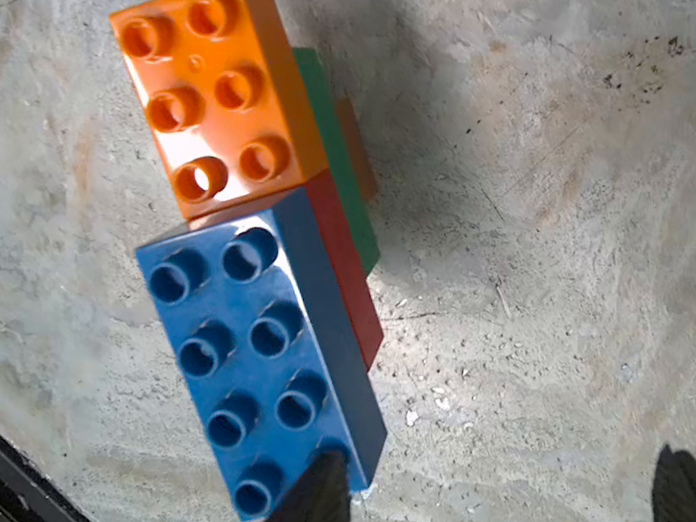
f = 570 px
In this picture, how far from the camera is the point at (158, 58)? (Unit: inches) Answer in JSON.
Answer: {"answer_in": 5.4}
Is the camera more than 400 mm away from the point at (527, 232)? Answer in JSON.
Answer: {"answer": false}
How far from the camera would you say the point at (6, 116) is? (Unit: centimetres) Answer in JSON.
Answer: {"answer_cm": 22.2}
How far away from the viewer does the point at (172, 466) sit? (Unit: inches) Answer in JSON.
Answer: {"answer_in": 9.8}
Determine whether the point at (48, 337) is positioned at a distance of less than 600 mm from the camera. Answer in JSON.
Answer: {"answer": true}
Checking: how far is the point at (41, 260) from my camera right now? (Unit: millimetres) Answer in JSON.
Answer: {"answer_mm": 236}
